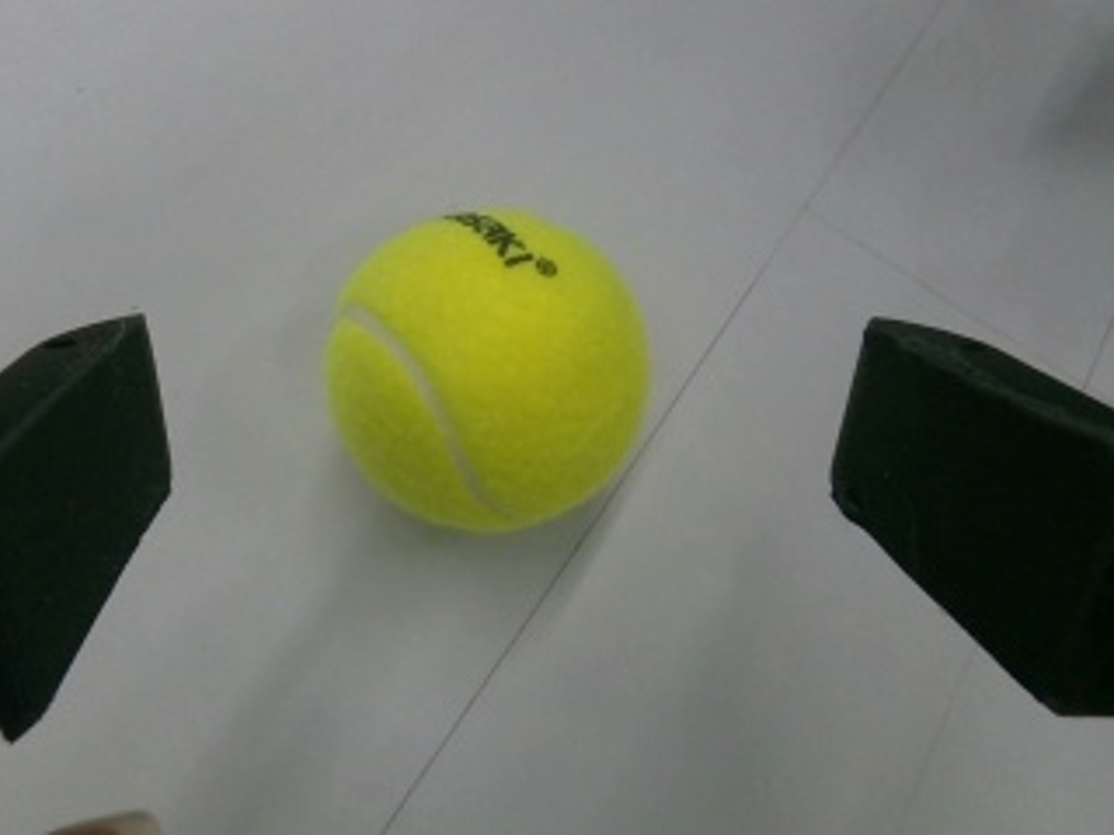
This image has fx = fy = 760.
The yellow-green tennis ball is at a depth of 12.9 centimetres.
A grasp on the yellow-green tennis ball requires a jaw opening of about 6.1 centimetres.
